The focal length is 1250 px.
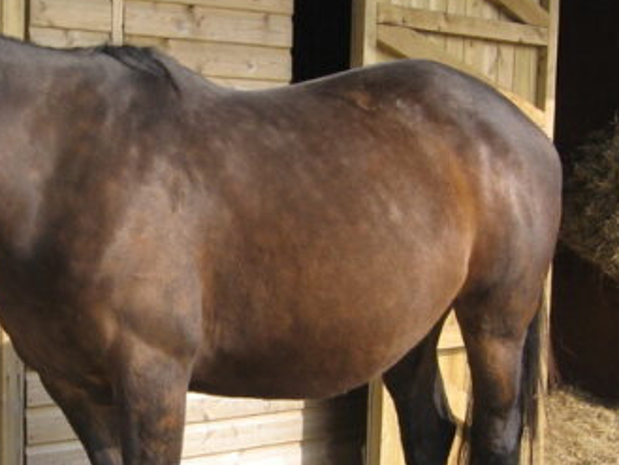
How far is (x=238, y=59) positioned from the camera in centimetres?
444

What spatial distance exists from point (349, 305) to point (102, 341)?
702 millimetres

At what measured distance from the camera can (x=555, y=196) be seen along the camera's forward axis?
3.84 m

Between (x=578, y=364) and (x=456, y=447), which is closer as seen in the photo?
(x=456, y=447)

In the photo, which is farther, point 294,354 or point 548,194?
point 548,194

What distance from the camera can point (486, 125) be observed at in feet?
12.0

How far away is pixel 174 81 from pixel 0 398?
1.30m

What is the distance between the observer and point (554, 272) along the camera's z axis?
7363mm

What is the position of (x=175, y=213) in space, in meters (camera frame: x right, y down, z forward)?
(-0.31, -0.04, 2.88)

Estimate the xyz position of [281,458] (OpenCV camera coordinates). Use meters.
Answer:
(-0.11, 0.85, 4.67)

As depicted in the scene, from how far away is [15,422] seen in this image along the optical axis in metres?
3.83

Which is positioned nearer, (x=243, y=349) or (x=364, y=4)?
(x=243, y=349)

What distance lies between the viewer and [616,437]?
20.6 feet

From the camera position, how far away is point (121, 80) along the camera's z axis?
9.76ft

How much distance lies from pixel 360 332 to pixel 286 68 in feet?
5.45

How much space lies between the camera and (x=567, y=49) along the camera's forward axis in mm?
7292

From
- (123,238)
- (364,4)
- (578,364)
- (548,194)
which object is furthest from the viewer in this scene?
(578,364)

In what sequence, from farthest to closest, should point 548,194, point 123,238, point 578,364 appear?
point 578,364 → point 548,194 → point 123,238

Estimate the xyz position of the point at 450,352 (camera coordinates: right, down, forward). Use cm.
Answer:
(57, 49, 512)

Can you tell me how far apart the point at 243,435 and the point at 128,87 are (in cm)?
191

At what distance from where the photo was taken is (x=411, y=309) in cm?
332

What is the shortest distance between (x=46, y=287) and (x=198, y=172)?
18.6 inches

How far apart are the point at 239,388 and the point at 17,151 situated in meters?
0.85
